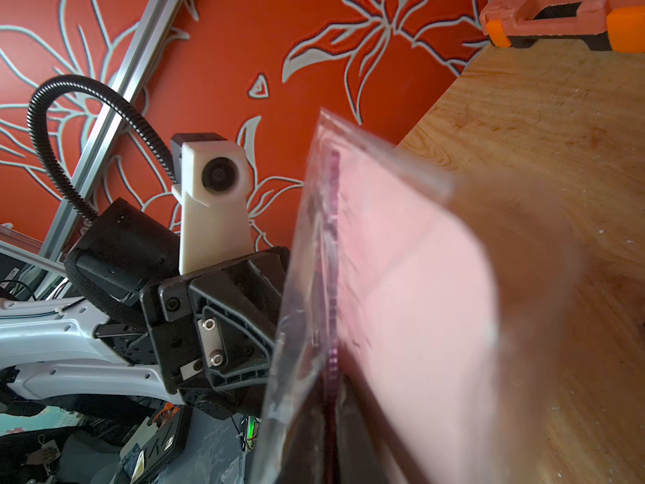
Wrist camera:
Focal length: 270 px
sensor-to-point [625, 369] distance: 17.0 centimeters.
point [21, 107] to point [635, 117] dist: 81.4 centimeters.
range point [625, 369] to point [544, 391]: 4.8 centimeters.
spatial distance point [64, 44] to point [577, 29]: 68.7 centimeters.
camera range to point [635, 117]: 23.0 centimeters.
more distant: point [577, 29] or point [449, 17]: Point [449, 17].
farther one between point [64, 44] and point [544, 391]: Point [64, 44].
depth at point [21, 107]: 45.7 centimeters.
